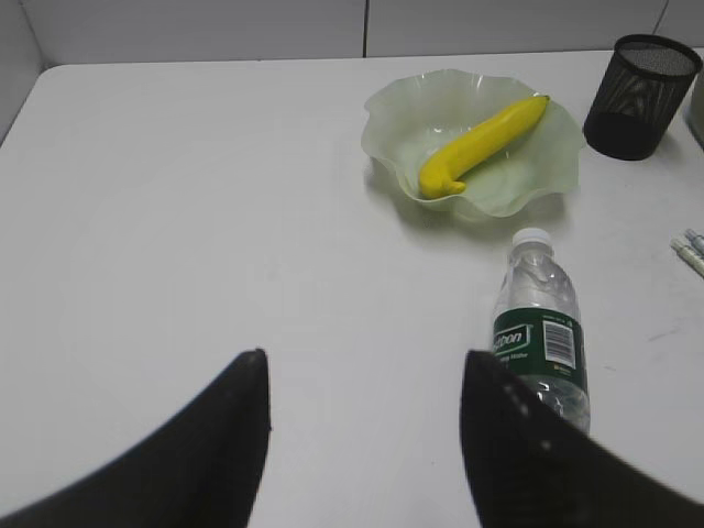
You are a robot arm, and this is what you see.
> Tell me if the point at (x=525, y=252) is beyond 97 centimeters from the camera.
Nope
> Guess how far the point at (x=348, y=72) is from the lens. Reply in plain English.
From where the picture was taken, the point at (x=348, y=72) is about 67.0 centimeters away.
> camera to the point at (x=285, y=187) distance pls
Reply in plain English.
The depth of the point at (x=285, y=187) is 52.0 centimeters.
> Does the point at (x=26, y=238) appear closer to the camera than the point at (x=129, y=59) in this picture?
Yep
